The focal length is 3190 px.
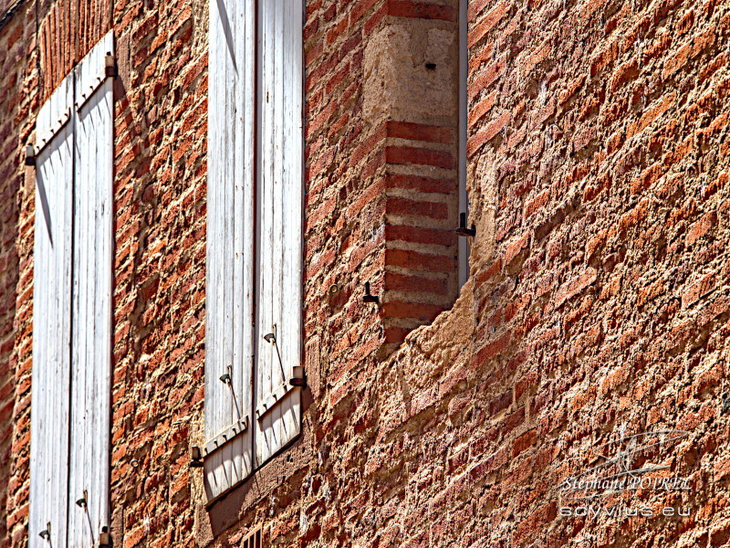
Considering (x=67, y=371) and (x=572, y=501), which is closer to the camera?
(x=572, y=501)

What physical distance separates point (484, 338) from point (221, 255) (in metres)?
3.51

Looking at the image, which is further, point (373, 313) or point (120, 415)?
point (120, 415)

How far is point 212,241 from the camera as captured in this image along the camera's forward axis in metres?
13.5

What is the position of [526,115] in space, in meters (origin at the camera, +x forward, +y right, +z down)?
(9.82, 0.50, -0.49)

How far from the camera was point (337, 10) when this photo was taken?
1204 cm

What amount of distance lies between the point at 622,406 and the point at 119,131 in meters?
7.15

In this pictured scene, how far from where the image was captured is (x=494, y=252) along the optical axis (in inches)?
392

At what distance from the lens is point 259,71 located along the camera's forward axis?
13063 mm

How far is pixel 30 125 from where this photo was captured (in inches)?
690

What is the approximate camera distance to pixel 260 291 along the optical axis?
41.5ft

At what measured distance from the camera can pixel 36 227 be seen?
16.9m

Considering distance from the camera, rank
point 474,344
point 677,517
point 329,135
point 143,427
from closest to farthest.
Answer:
1. point 677,517
2. point 474,344
3. point 329,135
4. point 143,427

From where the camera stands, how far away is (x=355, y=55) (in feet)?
38.4

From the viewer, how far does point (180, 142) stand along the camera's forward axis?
564 inches

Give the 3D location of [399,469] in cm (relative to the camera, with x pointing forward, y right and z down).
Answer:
(1061, 11, 65)

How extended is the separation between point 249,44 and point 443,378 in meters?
3.28

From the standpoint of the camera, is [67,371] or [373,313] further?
[67,371]

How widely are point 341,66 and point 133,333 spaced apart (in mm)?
3100

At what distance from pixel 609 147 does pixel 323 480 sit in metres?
2.78

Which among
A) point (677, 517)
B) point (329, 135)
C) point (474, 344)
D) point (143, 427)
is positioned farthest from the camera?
point (143, 427)

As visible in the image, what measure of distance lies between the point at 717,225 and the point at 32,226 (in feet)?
30.6

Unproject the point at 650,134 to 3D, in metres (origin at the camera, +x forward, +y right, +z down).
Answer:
(8.70, 0.78, -0.38)
